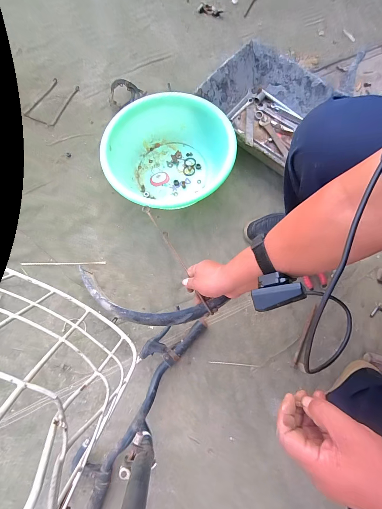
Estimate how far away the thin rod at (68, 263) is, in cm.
70.5
